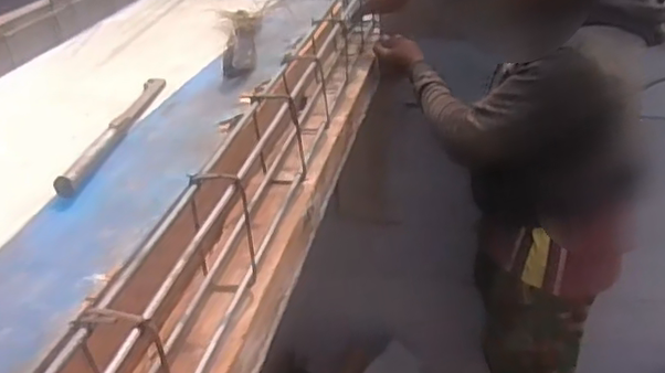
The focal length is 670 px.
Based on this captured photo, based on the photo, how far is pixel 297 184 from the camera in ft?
3.343

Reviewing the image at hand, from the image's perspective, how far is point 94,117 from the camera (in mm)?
1057

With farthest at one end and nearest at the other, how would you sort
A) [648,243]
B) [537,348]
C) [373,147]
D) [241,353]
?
[648,243] → [373,147] → [537,348] → [241,353]

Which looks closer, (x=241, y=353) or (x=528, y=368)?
(x=241, y=353)

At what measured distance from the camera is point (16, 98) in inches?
44.59

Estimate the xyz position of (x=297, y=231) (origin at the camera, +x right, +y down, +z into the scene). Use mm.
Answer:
(-50, 64, 957)

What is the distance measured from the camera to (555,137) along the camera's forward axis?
1225mm

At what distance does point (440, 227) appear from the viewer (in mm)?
1888

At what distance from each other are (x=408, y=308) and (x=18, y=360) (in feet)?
4.885

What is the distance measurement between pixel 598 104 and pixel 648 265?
1.199 meters

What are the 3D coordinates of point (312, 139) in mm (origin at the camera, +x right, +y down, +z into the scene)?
(-35, -81, 1152)

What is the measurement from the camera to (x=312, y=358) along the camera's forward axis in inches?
77.59

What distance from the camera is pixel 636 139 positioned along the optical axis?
1.275m

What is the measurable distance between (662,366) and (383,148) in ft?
4.016

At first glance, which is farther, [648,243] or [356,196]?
[648,243]

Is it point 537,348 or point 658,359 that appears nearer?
point 537,348

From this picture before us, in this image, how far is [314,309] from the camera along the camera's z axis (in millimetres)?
1975

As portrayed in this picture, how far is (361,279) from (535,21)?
3.225ft

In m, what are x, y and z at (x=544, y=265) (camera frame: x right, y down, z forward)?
(0.448, 0.167, 1.416)

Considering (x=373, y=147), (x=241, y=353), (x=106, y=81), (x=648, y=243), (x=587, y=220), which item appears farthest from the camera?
(x=648, y=243)

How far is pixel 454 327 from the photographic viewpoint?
6.391ft

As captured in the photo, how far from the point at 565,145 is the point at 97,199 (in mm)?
839

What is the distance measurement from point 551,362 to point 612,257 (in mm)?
298
